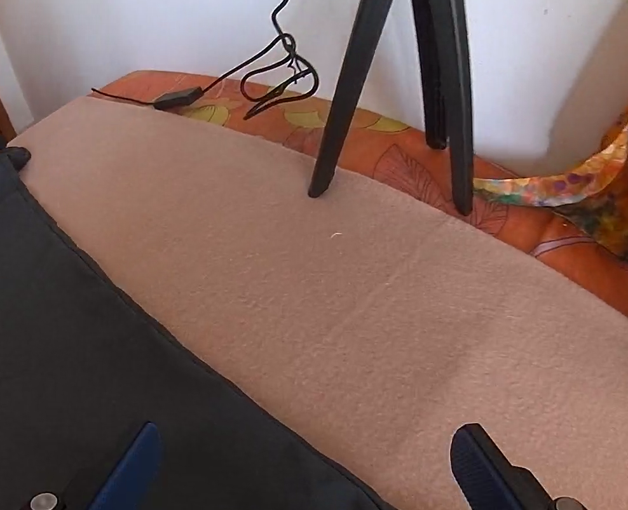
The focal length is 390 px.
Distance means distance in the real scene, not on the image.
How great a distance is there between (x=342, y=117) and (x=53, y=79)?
1074mm

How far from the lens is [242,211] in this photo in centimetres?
24.4

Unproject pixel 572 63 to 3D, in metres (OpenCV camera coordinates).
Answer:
(0.165, -0.132, 0.191)

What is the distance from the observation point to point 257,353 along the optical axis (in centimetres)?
17.5

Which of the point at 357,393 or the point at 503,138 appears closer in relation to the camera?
the point at 357,393

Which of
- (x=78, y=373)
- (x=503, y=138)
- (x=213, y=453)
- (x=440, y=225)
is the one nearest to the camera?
(x=213, y=453)

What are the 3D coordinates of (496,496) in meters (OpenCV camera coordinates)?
(0.045, 0.056, 0.074)

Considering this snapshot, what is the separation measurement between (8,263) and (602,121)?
0.433 m

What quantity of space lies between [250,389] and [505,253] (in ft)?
0.522

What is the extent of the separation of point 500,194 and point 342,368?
15.7cm

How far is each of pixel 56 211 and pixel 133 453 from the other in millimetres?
268

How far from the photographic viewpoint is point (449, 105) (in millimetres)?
200

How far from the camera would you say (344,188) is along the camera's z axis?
0.825 ft

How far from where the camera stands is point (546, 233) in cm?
21.9

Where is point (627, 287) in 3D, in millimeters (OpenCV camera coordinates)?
(199, 12, 189)

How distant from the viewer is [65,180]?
30.5 centimetres

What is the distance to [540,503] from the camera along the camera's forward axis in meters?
0.063

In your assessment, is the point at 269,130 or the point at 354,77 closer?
the point at 354,77

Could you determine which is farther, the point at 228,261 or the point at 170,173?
the point at 170,173

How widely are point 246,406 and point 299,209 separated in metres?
0.128

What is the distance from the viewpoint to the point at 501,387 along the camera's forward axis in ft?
0.509

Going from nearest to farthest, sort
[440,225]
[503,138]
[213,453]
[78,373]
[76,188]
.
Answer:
1. [213,453]
2. [78,373]
3. [440,225]
4. [503,138]
5. [76,188]

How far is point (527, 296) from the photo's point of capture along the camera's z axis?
0.187 m
